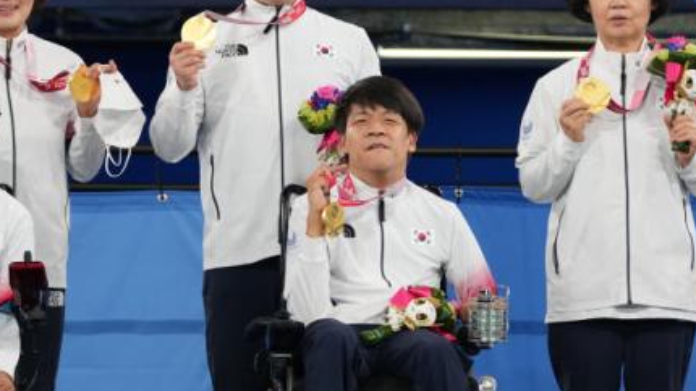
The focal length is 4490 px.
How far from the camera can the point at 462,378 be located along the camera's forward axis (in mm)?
11430

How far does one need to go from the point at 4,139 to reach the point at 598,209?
169 cm

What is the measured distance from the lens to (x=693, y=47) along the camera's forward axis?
12.0 metres

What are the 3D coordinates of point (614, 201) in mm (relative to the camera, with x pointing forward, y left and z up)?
(12187, -724, -15)

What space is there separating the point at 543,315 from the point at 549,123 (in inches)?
106

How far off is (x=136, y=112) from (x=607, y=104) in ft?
4.22

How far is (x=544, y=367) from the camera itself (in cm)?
1498

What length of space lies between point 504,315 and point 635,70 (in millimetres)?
971

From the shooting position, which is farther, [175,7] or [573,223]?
[175,7]

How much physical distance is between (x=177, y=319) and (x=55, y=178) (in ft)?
7.68

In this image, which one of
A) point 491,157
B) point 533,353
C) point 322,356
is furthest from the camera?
point 491,157

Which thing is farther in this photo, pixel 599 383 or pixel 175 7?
pixel 175 7

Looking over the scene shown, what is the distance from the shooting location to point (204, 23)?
1228 centimetres

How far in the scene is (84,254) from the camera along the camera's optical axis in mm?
15012

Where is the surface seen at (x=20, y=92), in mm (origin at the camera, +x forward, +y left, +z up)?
(12588, 918, 288)

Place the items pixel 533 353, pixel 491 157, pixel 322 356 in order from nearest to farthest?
pixel 322 356 < pixel 533 353 < pixel 491 157

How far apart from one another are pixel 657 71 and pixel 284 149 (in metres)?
1.10

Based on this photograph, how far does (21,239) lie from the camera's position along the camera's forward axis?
12.1 metres

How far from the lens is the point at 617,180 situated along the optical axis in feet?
40.1

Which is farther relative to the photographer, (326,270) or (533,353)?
(533,353)

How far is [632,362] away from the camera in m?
12.2

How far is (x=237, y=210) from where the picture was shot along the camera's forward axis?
12373 mm

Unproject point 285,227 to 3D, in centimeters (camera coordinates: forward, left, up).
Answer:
(1187, 16, -8)
